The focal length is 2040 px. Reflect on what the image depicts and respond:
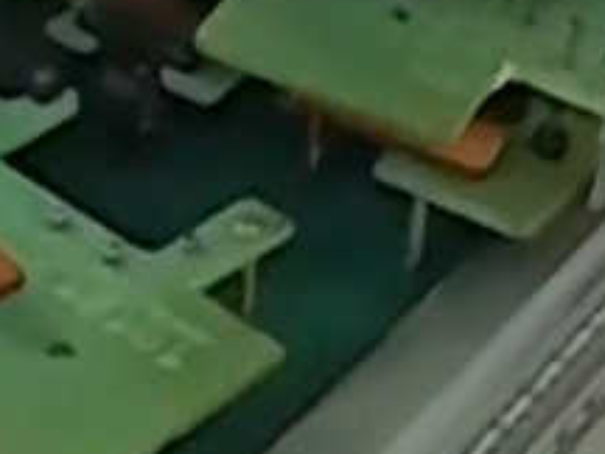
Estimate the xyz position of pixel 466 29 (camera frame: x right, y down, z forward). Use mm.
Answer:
(49, -59, 617)

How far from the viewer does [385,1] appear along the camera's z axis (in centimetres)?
62.5

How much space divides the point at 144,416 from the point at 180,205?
15.7cm

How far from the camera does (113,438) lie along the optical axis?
0.52 meters

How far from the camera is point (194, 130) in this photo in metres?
0.66

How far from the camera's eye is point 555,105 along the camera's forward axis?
61.3 cm

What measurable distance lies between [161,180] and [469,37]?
120mm

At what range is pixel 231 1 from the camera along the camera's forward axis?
61.1cm

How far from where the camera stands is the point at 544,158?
0.64m

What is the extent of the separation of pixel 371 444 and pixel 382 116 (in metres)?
0.10

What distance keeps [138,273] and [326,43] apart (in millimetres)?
92

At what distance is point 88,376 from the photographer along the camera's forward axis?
53.7cm

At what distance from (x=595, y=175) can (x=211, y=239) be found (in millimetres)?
123

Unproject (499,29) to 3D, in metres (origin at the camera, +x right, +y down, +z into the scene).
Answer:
(0.059, -0.059, 0.616)

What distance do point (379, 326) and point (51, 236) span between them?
0.11 m

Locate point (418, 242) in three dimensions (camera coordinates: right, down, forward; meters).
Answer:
(0.037, 0.005, 0.646)

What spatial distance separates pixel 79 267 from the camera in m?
0.57

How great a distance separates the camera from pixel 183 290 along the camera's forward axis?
1.859 feet
